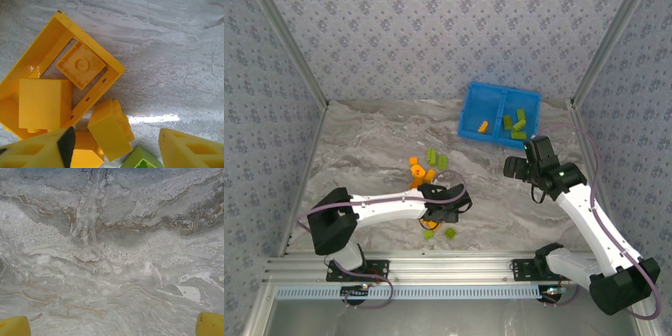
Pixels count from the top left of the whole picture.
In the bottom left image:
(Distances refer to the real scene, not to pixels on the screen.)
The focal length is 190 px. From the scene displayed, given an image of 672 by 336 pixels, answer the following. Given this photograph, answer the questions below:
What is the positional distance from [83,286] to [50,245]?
91 millimetres

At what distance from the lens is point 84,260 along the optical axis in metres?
0.302

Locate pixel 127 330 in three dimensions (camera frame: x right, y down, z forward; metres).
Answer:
(0.023, 0.115, 0.273)

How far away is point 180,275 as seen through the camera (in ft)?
0.903

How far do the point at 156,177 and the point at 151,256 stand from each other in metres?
0.131

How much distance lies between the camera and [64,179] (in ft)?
1.090

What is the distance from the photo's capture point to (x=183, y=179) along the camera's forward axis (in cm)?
29.9

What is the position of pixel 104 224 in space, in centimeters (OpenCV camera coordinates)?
(-1.2, -4.5, 30.7)

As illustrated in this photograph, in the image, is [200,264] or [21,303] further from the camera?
[21,303]

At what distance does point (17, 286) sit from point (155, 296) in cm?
22.4

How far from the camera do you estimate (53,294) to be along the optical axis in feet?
0.983

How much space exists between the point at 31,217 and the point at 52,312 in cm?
16.7

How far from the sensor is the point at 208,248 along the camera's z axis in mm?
275

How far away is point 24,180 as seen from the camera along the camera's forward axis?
0.344 meters

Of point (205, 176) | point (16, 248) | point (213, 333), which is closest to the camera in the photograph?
point (213, 333)

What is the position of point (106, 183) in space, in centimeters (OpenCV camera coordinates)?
(-1.0, -11.6, 31.8)

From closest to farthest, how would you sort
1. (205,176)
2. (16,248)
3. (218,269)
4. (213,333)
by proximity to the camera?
1. (213,333)
2. (218,269)
3. (205,176)
4. (16,248)

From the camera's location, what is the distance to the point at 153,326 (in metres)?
0.269

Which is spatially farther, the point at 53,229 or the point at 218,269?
the point at 53,229

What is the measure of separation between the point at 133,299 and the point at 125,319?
0.032 meters

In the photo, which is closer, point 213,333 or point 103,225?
point 213,333

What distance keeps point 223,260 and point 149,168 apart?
0.184 metres

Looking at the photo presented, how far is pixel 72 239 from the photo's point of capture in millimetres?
311
